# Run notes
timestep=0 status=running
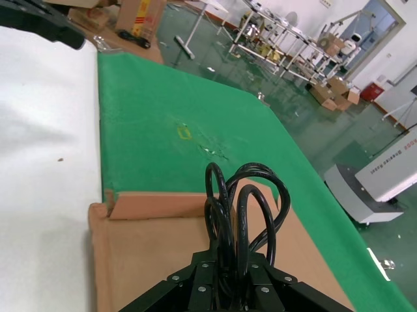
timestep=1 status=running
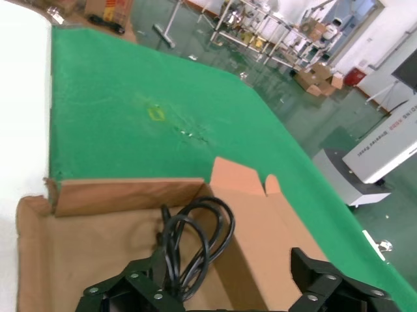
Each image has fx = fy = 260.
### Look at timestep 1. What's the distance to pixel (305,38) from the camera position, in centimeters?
416 centimeters

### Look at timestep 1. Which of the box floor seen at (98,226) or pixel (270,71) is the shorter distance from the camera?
The box floor seen at (98,226)

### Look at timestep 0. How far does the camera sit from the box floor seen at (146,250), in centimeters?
33 centimeters

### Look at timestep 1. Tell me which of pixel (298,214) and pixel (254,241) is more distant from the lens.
Pixel (298,214)

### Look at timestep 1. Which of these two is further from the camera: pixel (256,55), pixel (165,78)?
Pixel (256,55)

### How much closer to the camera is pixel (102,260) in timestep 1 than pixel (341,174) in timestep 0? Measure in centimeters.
184 centimeters

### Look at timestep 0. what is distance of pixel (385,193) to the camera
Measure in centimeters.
202 centimeters

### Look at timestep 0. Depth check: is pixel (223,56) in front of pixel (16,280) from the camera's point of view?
No

